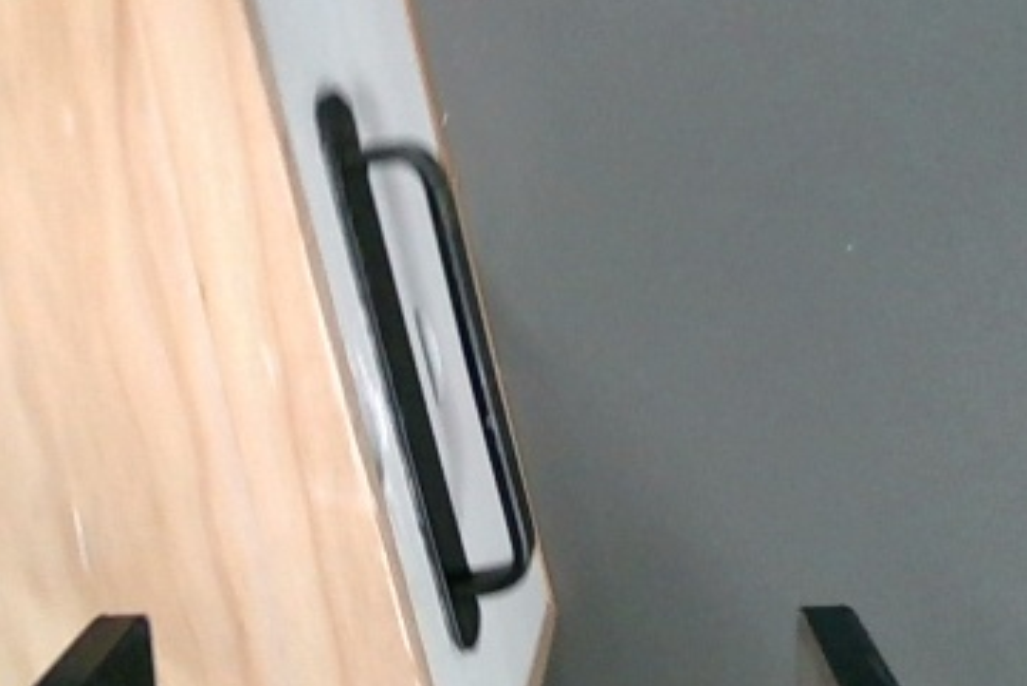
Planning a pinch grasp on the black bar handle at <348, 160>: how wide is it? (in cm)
4
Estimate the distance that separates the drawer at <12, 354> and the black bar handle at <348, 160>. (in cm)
12
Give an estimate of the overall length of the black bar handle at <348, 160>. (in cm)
16
